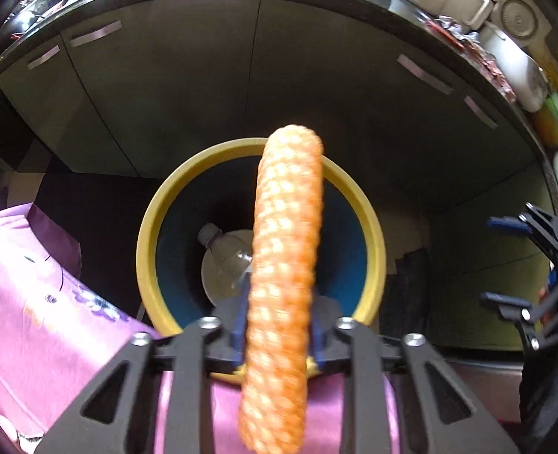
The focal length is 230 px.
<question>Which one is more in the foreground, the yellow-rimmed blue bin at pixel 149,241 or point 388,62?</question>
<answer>The yellow-rimmed blue bin at pixel 149,241 is the nearer one.</answer>
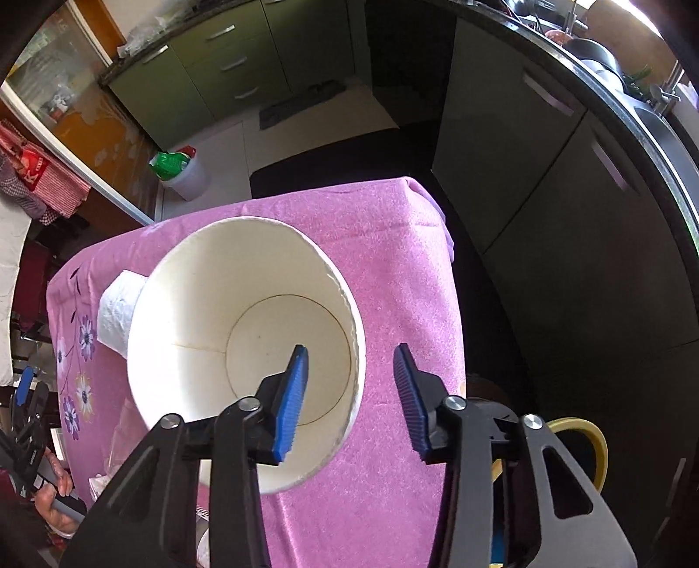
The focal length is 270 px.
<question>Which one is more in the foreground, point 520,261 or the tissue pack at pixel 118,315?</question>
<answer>The tissue pack at pixel 118,315 is the nearer one.</answer>
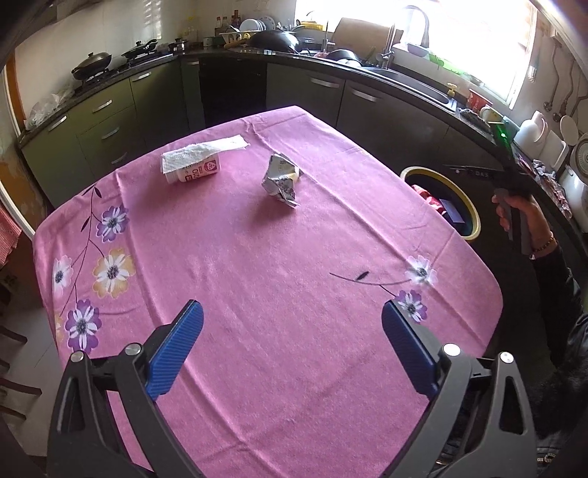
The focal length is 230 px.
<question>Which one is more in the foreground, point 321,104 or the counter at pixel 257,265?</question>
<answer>The counter at pixel 257,265 is the nearer one.</answer>
